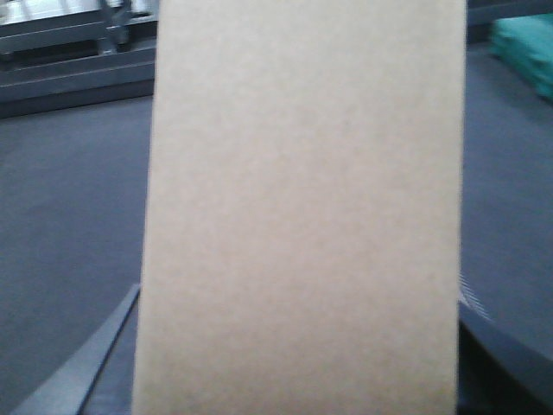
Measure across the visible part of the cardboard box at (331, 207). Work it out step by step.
Actual span ≈ 5.5 cm
Edge pixels: (147, 203), (460, 211)
Span in pixels = √((460 − 147)² + (211 − 203)²) = 313 px
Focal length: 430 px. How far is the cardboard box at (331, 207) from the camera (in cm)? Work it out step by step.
Distance from the camera = focal length × actual span ÷ span in pixels = 430 × 5.5 ÷ 313 = 7.6 cm
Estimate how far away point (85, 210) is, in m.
0.714
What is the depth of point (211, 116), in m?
0.077
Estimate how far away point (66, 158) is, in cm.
86.3
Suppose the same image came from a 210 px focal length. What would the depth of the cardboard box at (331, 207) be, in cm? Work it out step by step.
Distance from the camera = focal length × actual span ÷ span in pixels = 210 × 5.5 ÷ 313 = 3.7 cm
